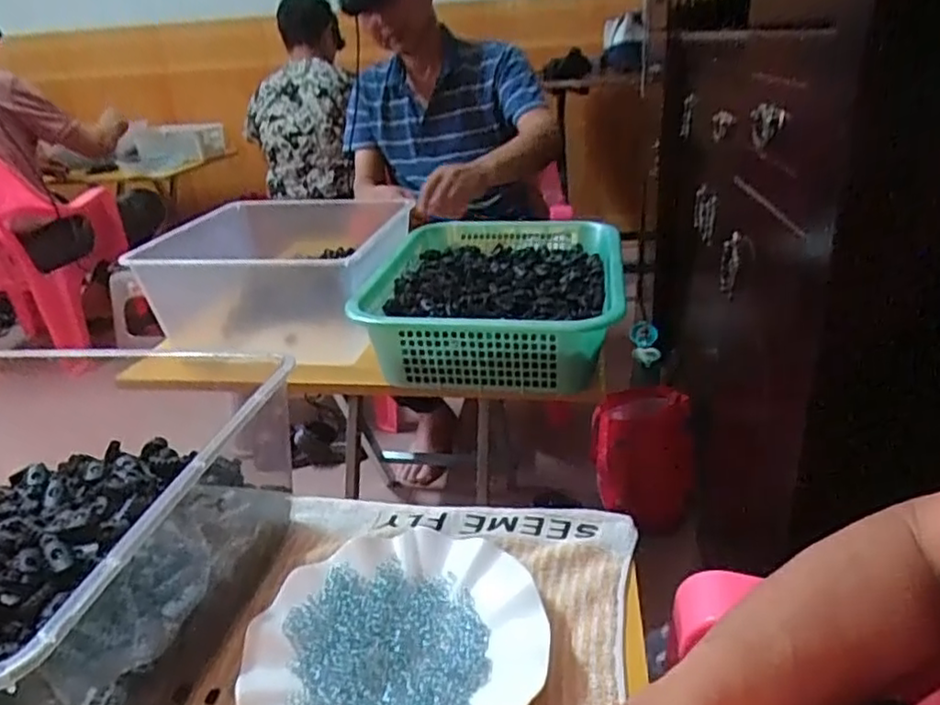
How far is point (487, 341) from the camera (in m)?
0.819
